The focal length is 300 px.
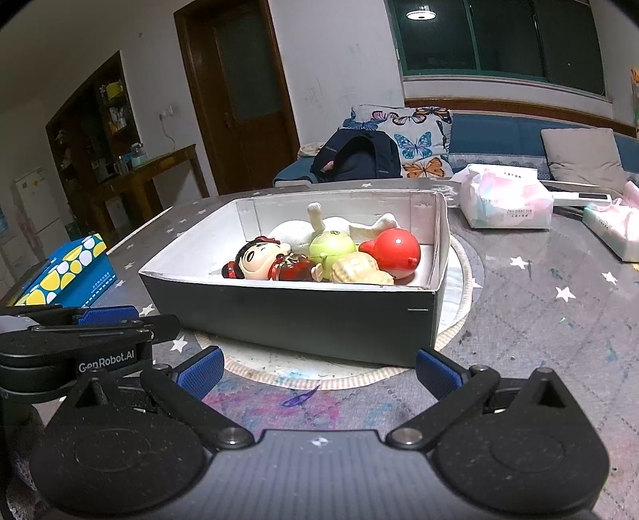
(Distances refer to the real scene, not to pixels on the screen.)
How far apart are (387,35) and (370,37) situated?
0.383 ft

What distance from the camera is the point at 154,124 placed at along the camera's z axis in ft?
7.39

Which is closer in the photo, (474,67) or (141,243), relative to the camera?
(141,243)

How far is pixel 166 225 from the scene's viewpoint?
63.5 cm

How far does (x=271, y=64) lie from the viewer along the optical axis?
1919mm

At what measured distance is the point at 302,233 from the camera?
0.33m

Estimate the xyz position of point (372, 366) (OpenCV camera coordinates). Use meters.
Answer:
(0.040, 0.068, 0.217)

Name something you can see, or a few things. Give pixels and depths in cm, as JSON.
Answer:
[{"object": "round pale mat", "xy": [343, 376], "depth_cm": 21.5}, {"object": "grey star-patterned desk", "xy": [538, 320], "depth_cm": 20.5}]

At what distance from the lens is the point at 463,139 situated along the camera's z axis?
1511mm

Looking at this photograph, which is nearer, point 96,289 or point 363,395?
point 363,395

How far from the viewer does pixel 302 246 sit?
12.79 inches

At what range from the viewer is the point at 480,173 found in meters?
0.32

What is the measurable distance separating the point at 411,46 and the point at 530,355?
2.69 m

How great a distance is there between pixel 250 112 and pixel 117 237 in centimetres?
237.5

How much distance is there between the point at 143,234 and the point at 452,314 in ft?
2.26

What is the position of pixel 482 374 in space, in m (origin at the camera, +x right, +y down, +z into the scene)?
(0.052, 0.031, 0.082)

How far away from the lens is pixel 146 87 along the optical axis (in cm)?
203.3

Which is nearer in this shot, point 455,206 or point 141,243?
point 455,206
